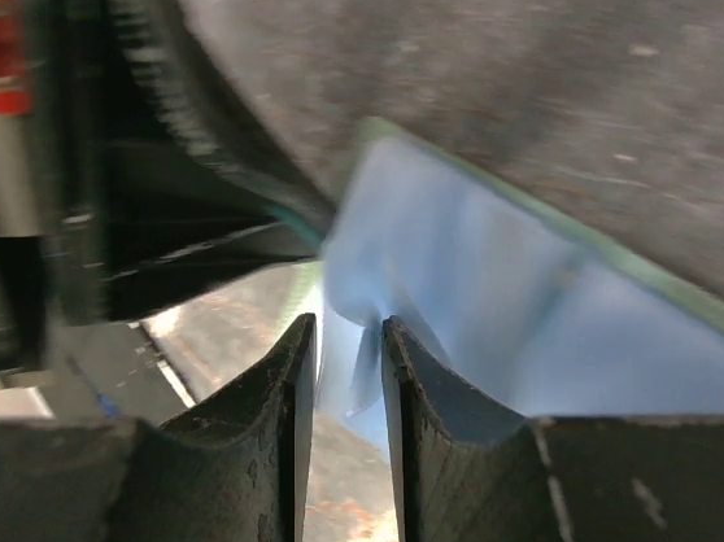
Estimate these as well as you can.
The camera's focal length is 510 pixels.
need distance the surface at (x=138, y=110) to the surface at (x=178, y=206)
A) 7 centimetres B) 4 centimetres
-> B
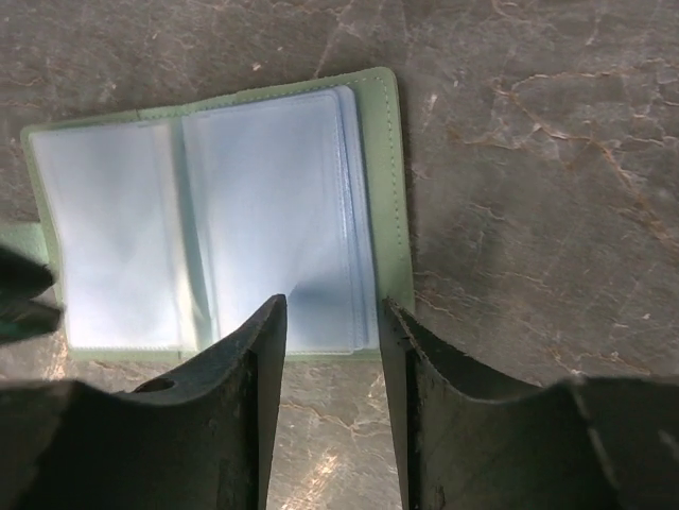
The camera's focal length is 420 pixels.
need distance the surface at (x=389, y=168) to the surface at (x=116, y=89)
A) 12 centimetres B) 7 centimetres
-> A
